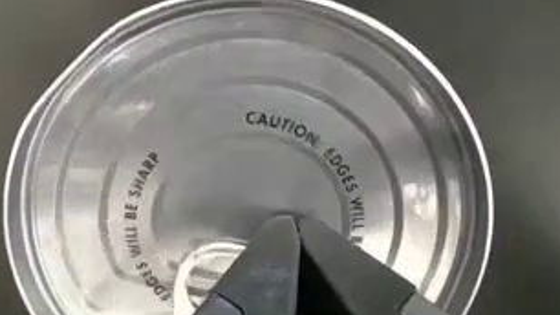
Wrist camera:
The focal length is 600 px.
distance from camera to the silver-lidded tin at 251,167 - 10.9cm
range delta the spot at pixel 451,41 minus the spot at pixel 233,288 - 5.4cm
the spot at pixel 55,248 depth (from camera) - 11.7cm
